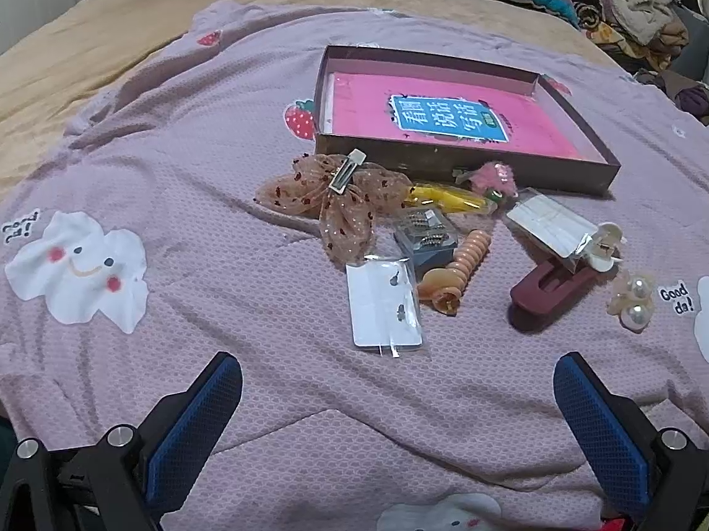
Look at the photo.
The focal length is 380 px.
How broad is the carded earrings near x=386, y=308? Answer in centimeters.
Around 4.2 cm across.
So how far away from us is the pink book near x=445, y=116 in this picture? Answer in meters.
About 0.404 m from the camera.
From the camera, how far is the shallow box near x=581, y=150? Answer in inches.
15.9 in or so.
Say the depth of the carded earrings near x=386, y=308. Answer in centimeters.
23.1 cm, roughly.
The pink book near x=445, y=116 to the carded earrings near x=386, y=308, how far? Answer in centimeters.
It's about 26.1 cm.
